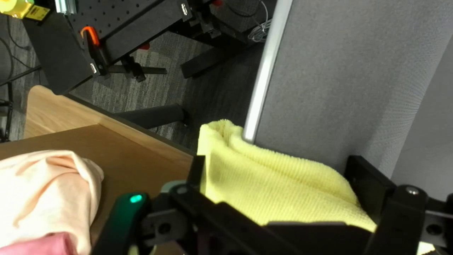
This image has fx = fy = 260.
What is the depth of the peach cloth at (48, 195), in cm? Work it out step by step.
Physical size: about 11.1 cm
Edges: (45, 235), (53, 150)
Apparent size = sqrt((53 - 45)^2 + (235 - 150)^2) = 85 px
Depth = focal length * physical size / apparent size = 260 * 11.1 / 85 = 34.0 cm
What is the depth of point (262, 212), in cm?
14.0
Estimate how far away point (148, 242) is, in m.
0.108
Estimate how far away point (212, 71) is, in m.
1.304
